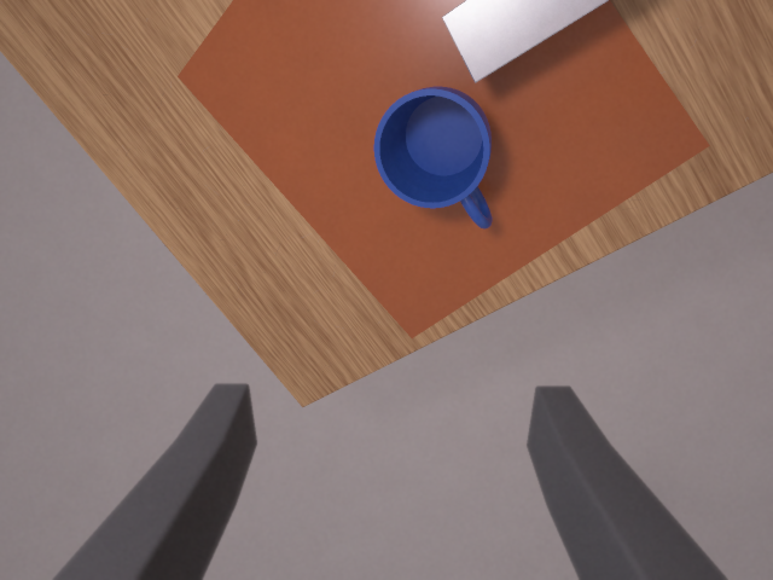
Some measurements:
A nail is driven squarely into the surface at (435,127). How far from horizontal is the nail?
90 degrees.

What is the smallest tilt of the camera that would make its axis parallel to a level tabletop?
60 degrees.

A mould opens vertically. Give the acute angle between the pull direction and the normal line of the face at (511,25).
0 degrees.

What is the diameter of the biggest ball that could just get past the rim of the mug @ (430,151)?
8 cm.

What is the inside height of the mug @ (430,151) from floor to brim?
7 cm.

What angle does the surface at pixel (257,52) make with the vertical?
90 degrees.

